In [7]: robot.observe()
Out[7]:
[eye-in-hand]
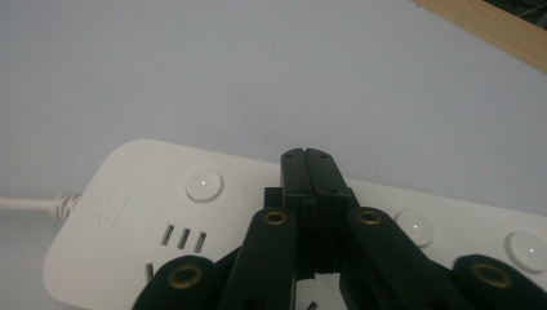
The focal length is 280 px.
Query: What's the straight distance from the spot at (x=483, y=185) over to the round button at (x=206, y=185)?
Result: Looks like 14.8 centimetres.
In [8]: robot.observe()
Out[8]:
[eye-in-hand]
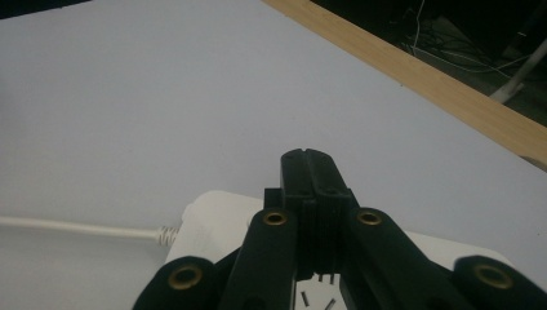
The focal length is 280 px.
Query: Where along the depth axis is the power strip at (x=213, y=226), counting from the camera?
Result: I'd say 17.0 centimetres.
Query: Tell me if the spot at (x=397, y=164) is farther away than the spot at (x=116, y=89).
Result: No.
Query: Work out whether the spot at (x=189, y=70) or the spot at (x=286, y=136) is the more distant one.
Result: Looks like the spot at (x=189, y=70).
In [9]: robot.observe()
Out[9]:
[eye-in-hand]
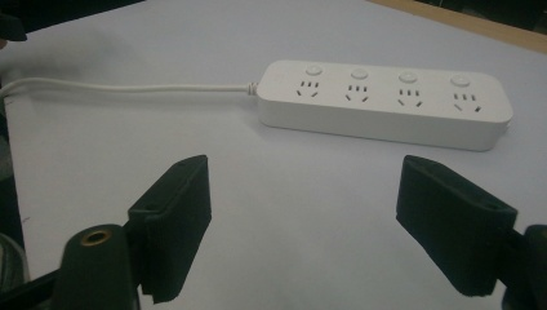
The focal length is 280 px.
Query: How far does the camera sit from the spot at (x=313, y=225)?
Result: That's 19.1 centimetres.
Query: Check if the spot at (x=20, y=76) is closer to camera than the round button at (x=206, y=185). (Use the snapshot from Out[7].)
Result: No.
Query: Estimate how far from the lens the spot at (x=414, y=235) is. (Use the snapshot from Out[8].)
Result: I'd say 17.5 centimetres.
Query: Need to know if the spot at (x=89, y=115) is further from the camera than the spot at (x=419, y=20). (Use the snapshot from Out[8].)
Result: No.
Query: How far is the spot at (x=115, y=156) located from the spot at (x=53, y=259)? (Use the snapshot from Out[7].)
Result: Around 4.3 centimetres.
